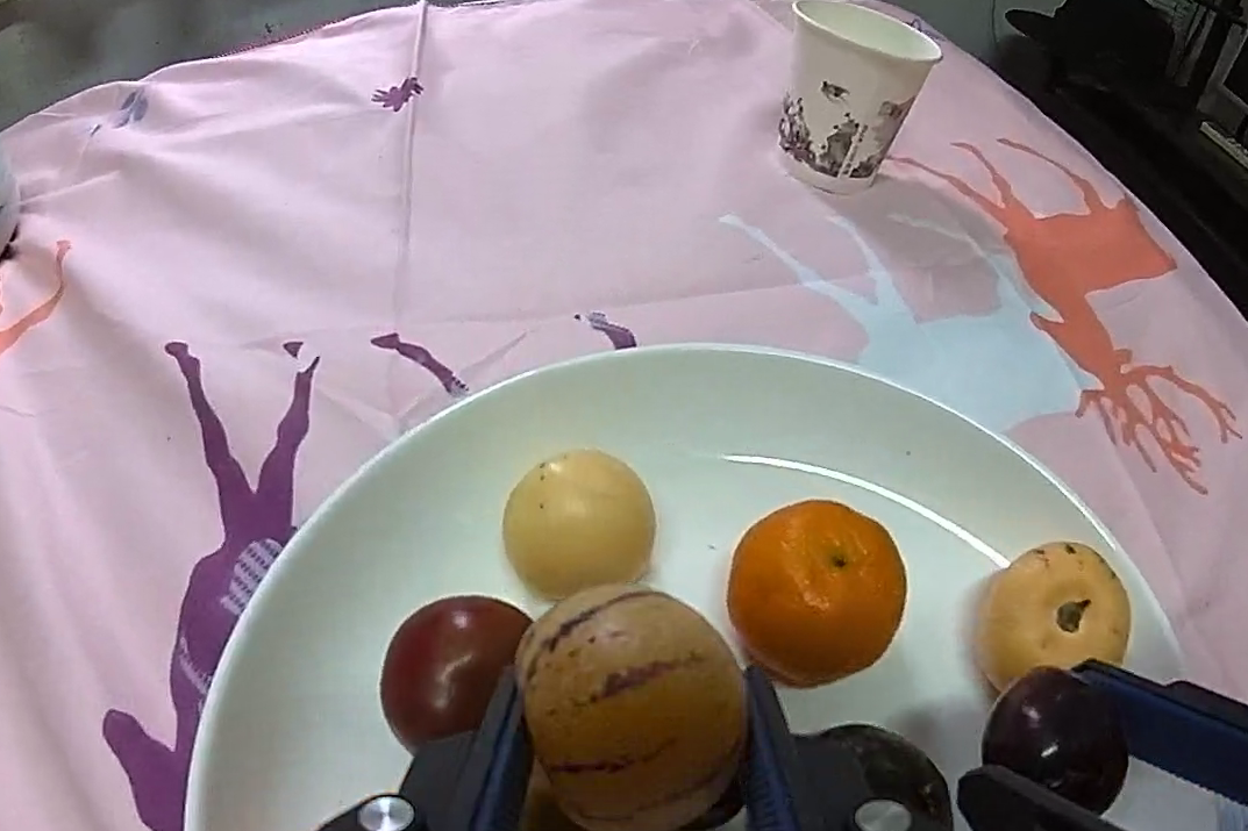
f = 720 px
**I'd like to know the width of the orange fruit at pixel (815, 578).**
Looks like 4.4 centimeters.

**depth from camera for the paper cup**
Maybe 25.4 centimeters.

**How far does the orange fruit at pixel (815, 578) lie from the point of view of this shot?**
I'd estimate 15.9 centimeters.

